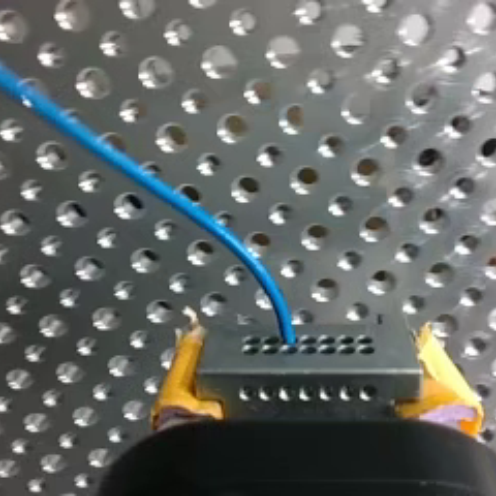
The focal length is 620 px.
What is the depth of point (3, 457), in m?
0.253
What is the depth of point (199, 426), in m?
0.089
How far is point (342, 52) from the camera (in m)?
0.188
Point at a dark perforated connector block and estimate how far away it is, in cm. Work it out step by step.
Pixel: (335, 377)
Opposite edges: (199, 372), (420, 372)
Size in the image = 420 - 199 = 221 px
Physical size ≈ 4.3 cm
Depth = focal length × physical size / size in the image = 620 × 4.3 / 221 = 12.1 cm
